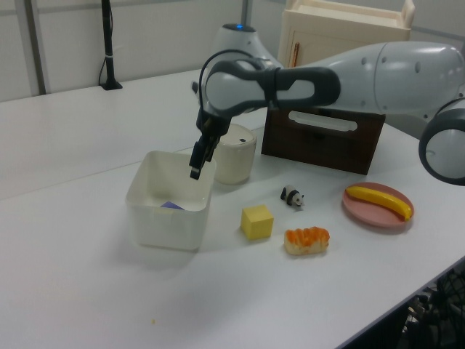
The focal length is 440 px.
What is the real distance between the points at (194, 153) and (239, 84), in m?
0.251
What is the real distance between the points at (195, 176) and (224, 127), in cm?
13.4
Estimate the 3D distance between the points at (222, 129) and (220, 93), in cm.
19.6
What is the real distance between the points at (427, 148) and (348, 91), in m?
0.153
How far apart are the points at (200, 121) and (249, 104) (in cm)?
22.4
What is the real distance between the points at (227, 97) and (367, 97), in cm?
23.7
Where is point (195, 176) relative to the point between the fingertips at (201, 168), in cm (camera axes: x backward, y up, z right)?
5.2, -1.9, -1.1
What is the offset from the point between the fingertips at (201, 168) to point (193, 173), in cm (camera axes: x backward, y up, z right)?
5.5, -1.2, -1.4
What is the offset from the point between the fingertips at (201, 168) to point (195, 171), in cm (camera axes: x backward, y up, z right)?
6.0, -0.7, -0.9
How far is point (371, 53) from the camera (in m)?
0.674
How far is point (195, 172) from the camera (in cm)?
100.7
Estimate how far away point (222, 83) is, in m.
0.772
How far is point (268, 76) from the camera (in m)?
0.730
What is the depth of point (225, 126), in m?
0.967
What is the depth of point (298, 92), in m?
0.708
